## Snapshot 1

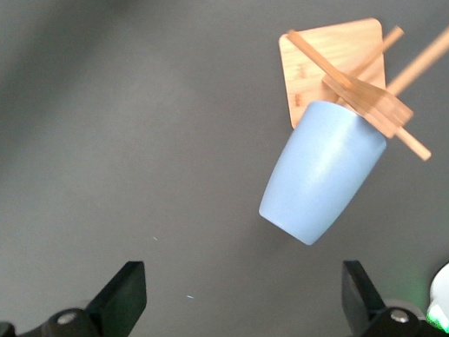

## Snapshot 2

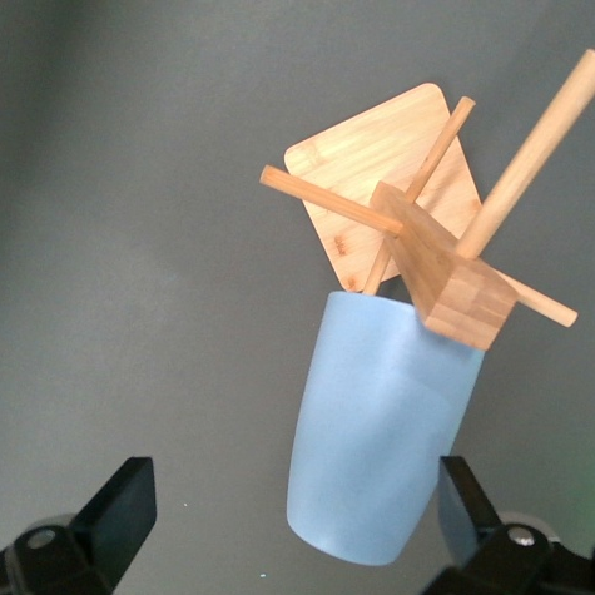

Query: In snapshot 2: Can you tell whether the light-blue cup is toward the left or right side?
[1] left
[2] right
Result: 2
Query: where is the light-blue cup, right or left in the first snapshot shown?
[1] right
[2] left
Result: 1
